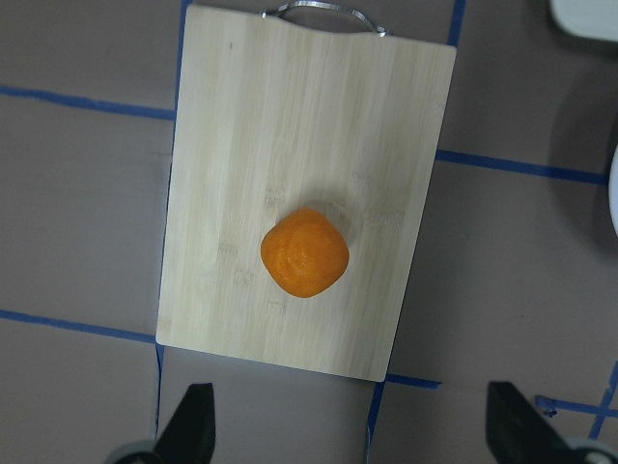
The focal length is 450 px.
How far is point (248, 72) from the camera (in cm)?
38.6
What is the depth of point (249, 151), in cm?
40.2
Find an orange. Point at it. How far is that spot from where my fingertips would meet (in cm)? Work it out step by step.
Where the fingertips would meet: pixel (346, 394), depth ≈ 16.0 cm
Orange: pixel (305, 255), depth ≈ 36.8 cm
Forward = object depth - fingertip depth = 36.8 - 16.0 = 20.8 cm
Right of the fingertips ≈ -1.8 cm
Down from the fingertips ≈ -3.8 cm
Total distance = sqrt(forward^2 + right^2 + down^2) = sqrt(20.8^2 + (-1.8)^2 + (-3.8)^2) = 21.2 cm
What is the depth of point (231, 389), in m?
0.481
